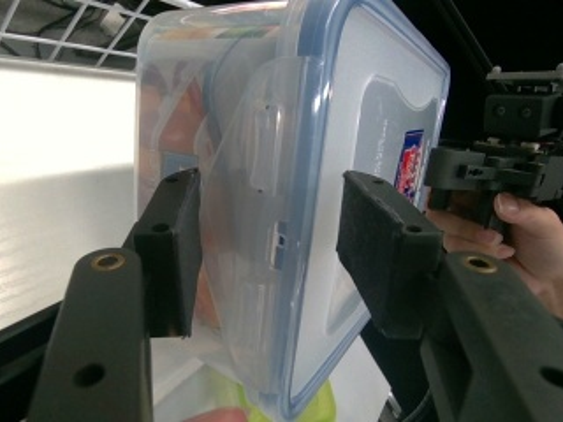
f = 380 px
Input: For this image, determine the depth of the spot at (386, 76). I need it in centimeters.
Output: The camera is 18.3 cm from the spot at (386, 76).
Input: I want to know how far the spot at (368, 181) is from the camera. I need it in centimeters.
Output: Looks like 11.0 cm.
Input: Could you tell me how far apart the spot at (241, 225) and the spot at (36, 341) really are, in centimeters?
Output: About 7.3 cm.
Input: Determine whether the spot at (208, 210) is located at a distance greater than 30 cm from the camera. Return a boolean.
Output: false
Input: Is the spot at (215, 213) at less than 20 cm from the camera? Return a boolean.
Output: true
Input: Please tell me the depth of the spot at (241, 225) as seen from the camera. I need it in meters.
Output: The camera is 0.130 m from the spot at (241, 225).
